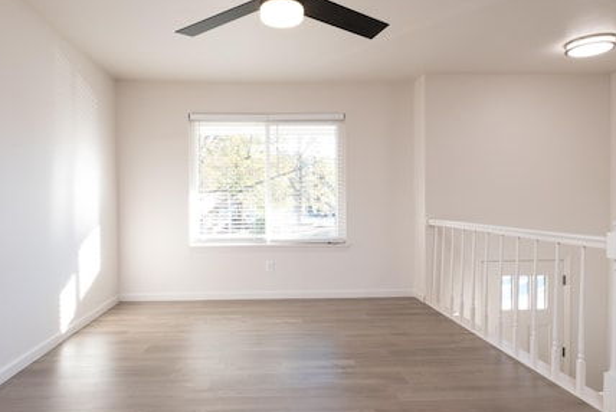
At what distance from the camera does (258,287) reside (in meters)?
4.27

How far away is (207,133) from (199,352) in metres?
2.37

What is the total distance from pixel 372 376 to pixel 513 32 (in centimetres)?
280

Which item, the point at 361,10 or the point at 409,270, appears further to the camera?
the point at 409,270

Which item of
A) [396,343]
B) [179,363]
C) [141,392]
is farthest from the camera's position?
[396,343]

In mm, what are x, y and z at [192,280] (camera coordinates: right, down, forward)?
(-1281, 811, 4176)

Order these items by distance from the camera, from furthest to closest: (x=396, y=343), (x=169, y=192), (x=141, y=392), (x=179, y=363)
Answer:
1. (x=169, y=192)
2. (x=396, y=343)
3. (x=179, y=363)
4. (x=141, y=392)

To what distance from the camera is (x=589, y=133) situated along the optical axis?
4427 mm

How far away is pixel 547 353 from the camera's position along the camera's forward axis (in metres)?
4.39

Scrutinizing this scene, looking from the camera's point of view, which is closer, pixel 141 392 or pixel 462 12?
pixel 141 392

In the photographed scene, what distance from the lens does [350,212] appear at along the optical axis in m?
4.36

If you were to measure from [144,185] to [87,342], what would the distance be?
5.75 feet

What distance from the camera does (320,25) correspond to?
2910 millimetres

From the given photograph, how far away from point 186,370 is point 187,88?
9.64 ft

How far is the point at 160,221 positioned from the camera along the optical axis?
163 inches

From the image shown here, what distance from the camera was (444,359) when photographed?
275 centimetres

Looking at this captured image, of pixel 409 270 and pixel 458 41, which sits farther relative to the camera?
pixel 409 270

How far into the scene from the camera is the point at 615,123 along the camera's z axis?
4405mm

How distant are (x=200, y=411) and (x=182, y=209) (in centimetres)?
255

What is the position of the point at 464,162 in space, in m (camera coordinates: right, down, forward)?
(1.62, -0.46, 4.27)

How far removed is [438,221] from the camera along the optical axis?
4.07 metres

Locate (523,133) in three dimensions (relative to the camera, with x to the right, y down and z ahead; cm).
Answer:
(225, -77, 435)

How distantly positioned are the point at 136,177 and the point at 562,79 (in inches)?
183
